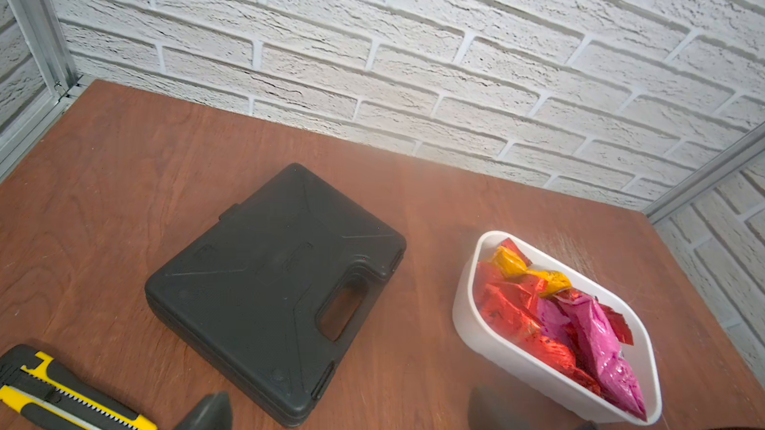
My fingers reach the yellow utility knife at pixel (72, 403) once I move 23.8 cm to the left, 16.7 cm down and 11.6 cm forward.
The distance between the camera and the white storage box at pixel (466, 301) comes out to 38.9 cm.
From the hand's current position, the white storage box at pixel (466, 301) is to the right.
